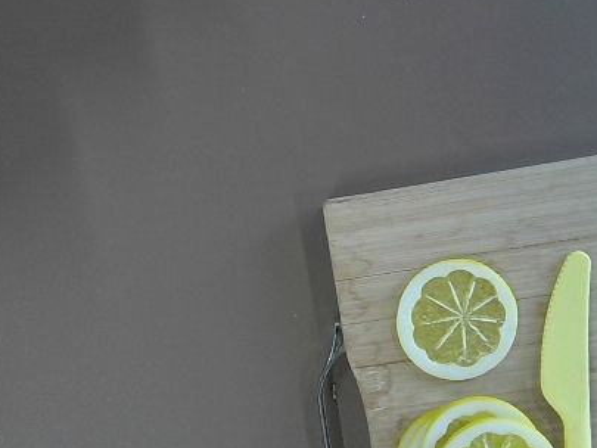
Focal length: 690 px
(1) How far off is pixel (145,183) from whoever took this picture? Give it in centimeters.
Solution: 35.9 centimetres
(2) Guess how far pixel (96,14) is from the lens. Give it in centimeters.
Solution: 36.0 centimetres
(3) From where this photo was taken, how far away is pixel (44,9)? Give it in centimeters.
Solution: 36.1 centimetres
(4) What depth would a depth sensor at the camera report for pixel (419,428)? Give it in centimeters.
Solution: 33.0 centimetres
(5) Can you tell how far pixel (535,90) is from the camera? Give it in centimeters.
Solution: 34.8 centimetres
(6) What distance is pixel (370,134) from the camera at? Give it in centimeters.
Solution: 35.3 centimetres
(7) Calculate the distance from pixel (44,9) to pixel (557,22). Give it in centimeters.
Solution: 26.6 centimetres
